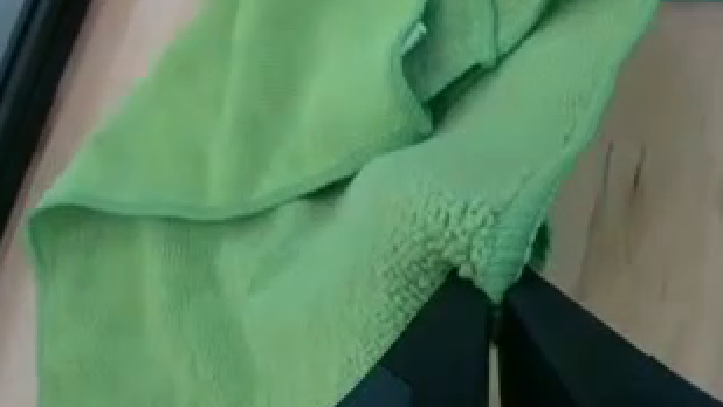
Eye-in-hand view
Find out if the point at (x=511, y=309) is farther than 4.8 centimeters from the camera yes
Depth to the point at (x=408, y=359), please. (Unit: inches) about 3.0 inches
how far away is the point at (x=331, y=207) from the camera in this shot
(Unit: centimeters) about 26.3 centimeters
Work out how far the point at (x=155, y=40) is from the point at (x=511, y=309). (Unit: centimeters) about 29.7 centimeters
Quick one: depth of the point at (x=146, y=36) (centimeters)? about 35.4 centimeters
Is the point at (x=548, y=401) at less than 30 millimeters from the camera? no
